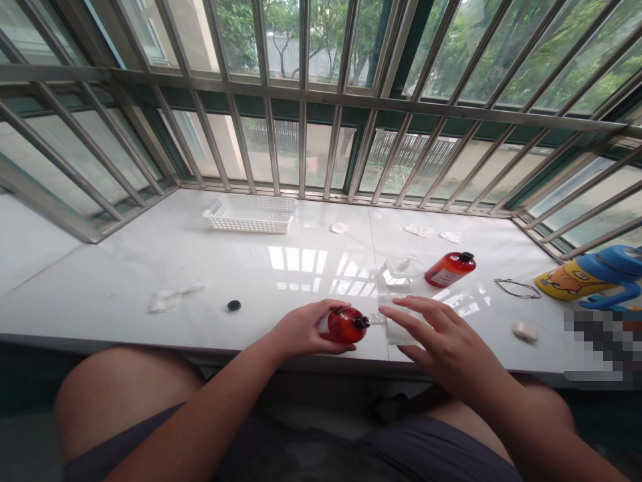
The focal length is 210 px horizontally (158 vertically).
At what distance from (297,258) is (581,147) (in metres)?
1.287

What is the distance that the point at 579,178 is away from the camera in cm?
65.8

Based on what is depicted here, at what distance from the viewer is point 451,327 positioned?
249mm

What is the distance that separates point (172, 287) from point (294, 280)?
42.83 inches

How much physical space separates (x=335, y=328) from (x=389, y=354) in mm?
168

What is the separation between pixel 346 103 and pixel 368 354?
800 millimetres

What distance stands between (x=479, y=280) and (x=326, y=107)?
1158 millimetres

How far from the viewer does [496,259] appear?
88.4 centimetres

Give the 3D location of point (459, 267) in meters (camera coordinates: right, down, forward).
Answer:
(0.326, 0.081, 0.473)

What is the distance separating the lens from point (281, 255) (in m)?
1.292

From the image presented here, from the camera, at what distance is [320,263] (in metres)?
1.368

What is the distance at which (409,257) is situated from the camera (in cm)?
48.3

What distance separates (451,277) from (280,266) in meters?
1.093

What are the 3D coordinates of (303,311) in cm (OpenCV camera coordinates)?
(-2.9, 15.9, 35.7)

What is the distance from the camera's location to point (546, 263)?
70.0cm

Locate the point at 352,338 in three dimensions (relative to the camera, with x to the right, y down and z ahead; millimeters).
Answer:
(52, 211, 340)

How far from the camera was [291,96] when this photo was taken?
1.769ft

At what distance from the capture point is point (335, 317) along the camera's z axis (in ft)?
1.139
